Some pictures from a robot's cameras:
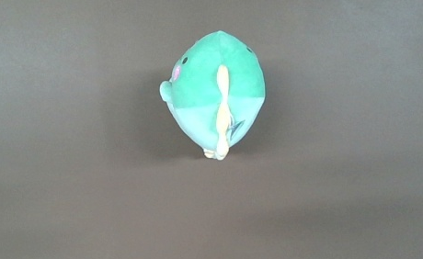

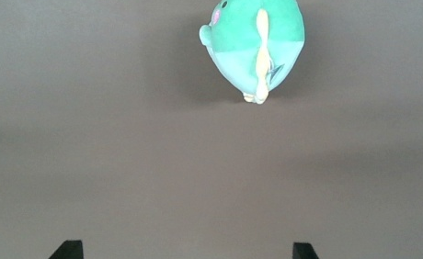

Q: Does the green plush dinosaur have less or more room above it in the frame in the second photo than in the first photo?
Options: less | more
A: less
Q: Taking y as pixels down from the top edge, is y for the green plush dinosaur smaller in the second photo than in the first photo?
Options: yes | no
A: yes
